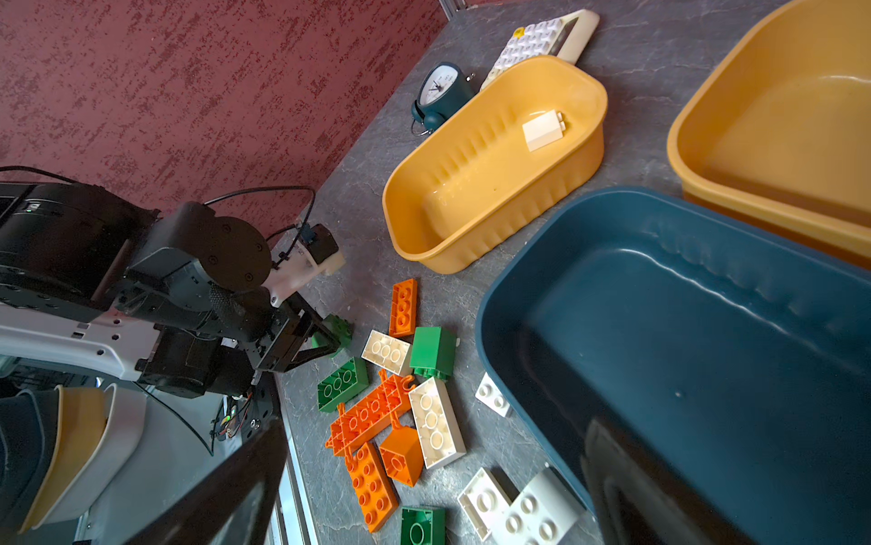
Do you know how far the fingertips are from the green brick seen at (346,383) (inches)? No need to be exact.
11 inches
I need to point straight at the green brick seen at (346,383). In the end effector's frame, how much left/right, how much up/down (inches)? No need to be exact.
left by 4 inches / down by 7 inches
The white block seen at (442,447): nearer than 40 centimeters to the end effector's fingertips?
yes
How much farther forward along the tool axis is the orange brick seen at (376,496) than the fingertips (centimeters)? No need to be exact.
10 centimeters
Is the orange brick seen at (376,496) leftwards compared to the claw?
yes
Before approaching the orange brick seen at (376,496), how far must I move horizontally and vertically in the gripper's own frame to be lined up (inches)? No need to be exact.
left by 2 inches / down by 9 inches
